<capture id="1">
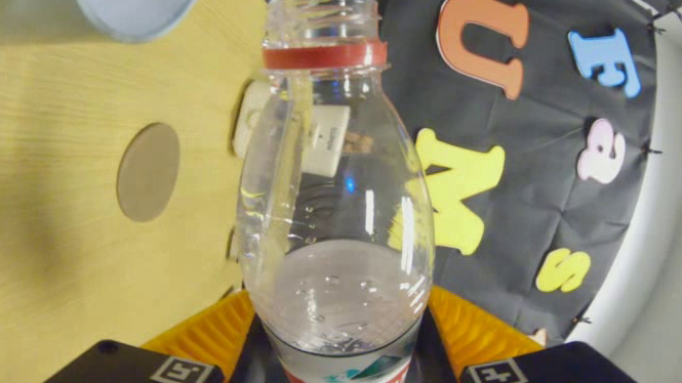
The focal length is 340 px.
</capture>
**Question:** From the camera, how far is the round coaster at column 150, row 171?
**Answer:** 32.7 centimeters

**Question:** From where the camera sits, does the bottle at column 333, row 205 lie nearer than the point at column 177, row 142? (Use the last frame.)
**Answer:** yep

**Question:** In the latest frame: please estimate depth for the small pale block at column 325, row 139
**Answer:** 8.2 centimeters

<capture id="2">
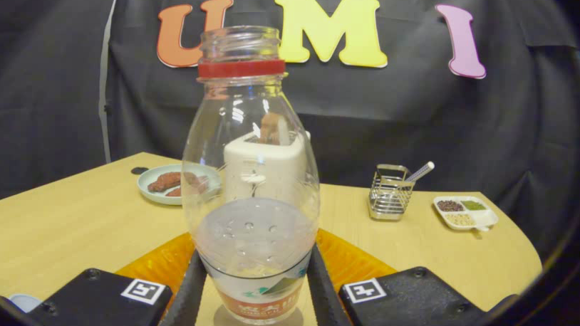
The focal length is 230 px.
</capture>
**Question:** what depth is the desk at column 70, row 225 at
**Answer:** 28.3 centimeters

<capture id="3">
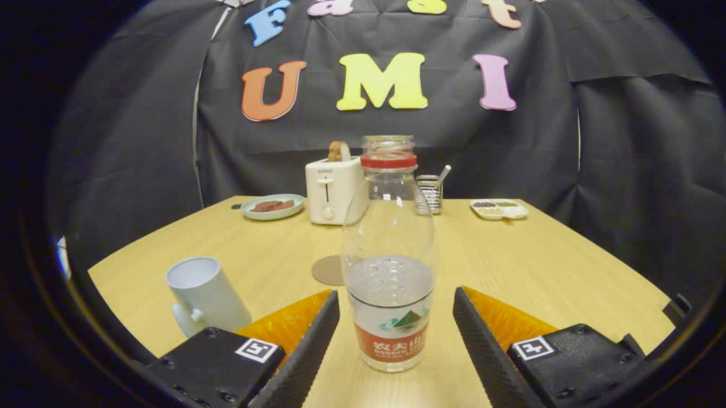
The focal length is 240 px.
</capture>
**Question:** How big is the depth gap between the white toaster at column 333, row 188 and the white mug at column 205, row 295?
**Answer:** 34.3 centimeters

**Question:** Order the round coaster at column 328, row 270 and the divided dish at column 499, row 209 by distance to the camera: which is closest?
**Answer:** the round coaster

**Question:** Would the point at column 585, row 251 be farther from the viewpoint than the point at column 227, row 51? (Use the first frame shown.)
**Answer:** yep

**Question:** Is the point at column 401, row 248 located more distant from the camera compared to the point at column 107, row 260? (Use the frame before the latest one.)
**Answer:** yep

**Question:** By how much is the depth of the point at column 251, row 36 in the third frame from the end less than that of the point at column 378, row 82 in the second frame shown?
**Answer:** 9.3 centimeters

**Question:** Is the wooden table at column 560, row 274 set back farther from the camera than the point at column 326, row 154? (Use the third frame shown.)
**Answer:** nope

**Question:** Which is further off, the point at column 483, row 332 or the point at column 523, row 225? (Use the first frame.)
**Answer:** the point at column 523, row 225

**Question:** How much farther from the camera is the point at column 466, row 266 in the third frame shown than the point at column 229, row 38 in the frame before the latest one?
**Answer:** 26.2 centimeters

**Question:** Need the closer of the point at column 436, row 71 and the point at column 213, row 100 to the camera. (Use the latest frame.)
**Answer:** the point at column 436, row 71

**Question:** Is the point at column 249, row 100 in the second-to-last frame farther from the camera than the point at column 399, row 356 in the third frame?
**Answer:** nope

